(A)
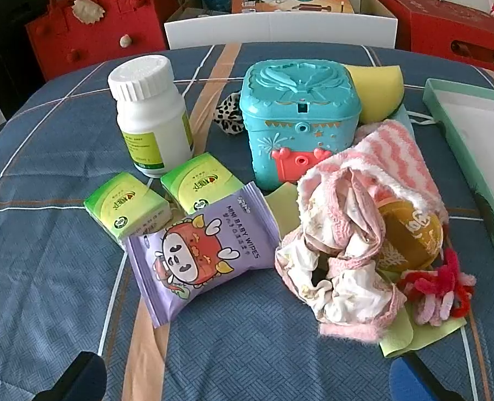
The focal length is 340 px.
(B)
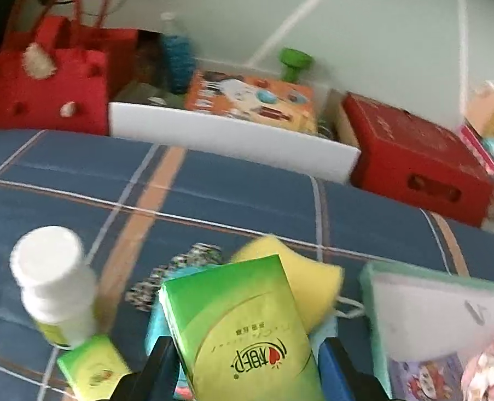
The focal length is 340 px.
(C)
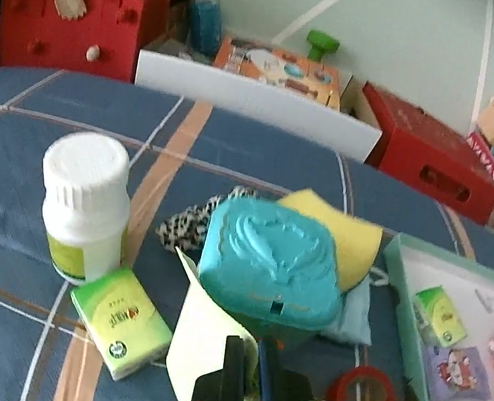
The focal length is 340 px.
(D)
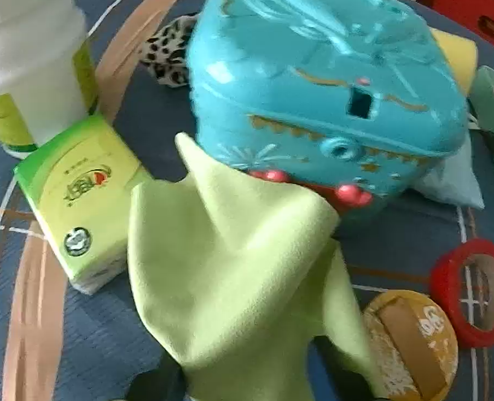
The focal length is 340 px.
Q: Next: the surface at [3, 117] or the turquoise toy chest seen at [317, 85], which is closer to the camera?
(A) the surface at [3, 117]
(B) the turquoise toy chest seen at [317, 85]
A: (B) the turquoise toy chest seen at [317, 85]
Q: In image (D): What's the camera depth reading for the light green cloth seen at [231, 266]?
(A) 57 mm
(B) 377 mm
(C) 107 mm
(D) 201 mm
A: (C) 107 mm
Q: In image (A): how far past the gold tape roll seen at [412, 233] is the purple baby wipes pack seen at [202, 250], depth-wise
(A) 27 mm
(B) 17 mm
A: (A) 27 mm
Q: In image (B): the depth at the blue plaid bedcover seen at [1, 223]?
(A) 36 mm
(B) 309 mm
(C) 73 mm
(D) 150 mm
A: (B) 309 mm
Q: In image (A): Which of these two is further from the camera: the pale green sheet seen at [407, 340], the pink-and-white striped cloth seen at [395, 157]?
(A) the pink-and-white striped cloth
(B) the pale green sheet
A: (A) the pink-and-white striped cloth
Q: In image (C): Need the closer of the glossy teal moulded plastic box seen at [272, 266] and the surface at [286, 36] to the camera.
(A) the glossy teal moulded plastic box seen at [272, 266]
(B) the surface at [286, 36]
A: (A) the glossy teal moulded plastic box seen at [272, 266]
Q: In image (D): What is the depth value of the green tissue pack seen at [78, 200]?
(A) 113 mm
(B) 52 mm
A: (A) 113 mm
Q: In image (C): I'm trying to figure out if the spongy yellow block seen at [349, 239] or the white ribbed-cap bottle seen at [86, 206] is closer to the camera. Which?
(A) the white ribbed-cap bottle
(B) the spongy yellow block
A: (A) the white ribbed-cap bottle
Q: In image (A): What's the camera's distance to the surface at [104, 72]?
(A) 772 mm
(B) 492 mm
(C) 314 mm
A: (B) 492 mm
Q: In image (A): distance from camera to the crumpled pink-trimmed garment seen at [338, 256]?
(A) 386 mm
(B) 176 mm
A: (B) 176 mm
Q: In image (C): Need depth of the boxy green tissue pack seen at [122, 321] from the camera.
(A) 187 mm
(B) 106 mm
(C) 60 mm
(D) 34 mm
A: (A) 187 mm
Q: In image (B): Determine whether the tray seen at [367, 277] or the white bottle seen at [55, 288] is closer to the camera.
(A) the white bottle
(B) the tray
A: (A) the white bottle
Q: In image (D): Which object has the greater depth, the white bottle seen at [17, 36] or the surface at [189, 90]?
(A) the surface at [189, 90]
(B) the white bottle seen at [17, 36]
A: (A) the surface at [189, 90]
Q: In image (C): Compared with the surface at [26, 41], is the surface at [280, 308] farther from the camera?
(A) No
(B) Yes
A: (A) No
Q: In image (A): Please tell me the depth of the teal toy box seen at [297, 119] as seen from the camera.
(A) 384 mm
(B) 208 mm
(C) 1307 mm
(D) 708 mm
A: (B) 208 mm
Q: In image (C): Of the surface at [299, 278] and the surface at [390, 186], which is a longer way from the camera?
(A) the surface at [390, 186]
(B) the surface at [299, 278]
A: (A) the surface at [390, 186]
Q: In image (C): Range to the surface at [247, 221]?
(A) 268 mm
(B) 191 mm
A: (B) 191 mm
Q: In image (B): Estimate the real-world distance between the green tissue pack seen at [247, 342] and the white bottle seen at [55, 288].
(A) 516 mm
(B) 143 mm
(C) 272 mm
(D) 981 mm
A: (B) 143 mm
